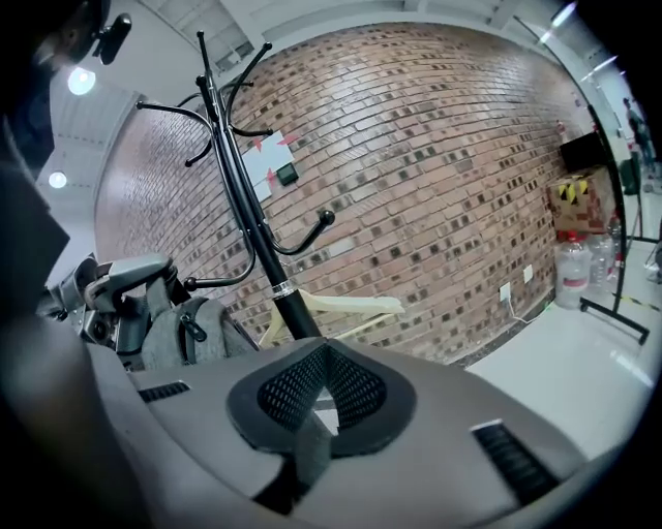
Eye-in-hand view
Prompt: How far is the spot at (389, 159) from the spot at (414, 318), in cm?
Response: The actual distance between the spot at (389, 159) and the spot at (414, 318) is close to 76 centimeters.

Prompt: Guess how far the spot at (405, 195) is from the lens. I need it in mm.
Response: The spot at (405, 195) lies at roughly 620 millimeters from the camera.

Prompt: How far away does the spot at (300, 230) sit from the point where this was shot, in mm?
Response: The depth of the spot at (300, 230) is 710 millimeters.

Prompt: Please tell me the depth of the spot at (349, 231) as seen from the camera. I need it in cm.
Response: The distance between the lens and the spot at (349, 231) is 68 centimeters.

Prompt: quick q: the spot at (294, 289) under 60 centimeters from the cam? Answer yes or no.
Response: Yes.

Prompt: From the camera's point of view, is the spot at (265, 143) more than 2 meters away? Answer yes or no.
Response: No.

